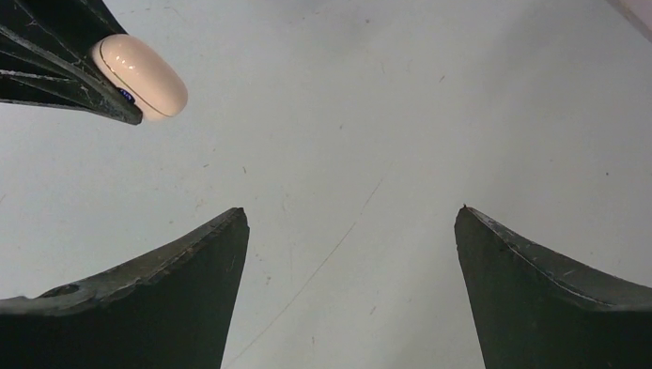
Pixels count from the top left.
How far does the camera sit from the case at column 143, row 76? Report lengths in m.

Approximately 0.220 metres.

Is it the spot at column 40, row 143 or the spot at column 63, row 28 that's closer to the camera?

The spot at column 63, row 28.

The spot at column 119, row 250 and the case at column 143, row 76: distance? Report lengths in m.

Approximately 0.228 metres.

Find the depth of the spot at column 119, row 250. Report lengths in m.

Approximately 0.391 metres.

